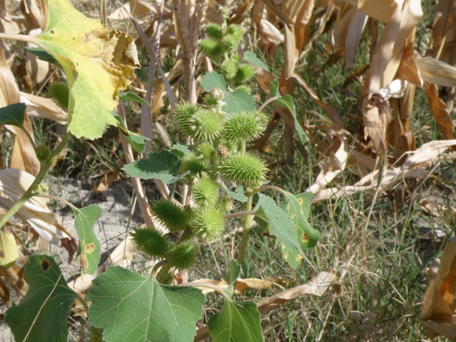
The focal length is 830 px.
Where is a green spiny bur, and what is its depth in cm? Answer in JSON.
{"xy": [244, 169], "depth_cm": 45.6}
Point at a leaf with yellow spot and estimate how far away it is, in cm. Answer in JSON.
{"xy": [301, 223], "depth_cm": 55.7}
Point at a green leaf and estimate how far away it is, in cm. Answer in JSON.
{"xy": [281, 227], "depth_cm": 44.3}
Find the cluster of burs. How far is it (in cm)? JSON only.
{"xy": [208, 159], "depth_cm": 46.6}
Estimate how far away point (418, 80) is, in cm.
75.3
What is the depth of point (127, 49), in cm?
41.8
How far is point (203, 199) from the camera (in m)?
0.445
